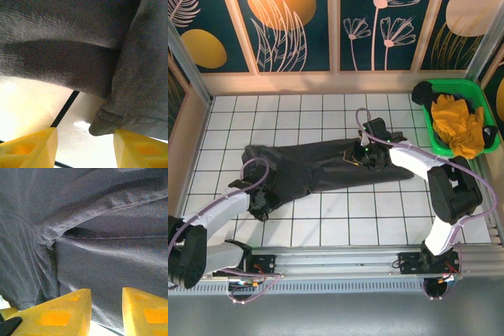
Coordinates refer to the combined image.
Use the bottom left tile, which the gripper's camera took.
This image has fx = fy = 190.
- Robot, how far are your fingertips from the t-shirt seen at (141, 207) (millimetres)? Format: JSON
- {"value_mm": 83}
